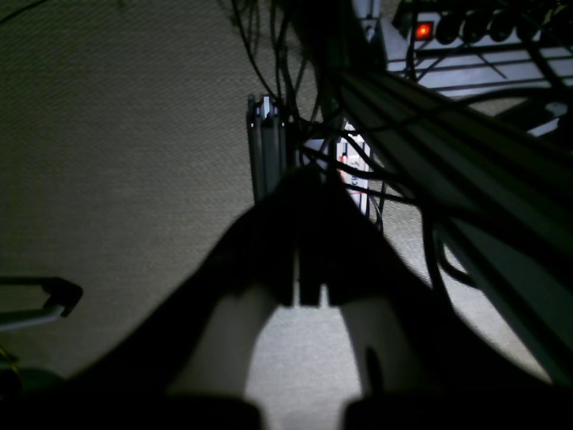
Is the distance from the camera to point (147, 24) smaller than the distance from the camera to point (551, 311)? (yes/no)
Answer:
no
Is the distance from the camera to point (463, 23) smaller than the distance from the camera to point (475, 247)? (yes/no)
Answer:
no
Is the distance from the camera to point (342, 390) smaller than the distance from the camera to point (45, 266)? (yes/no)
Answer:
no
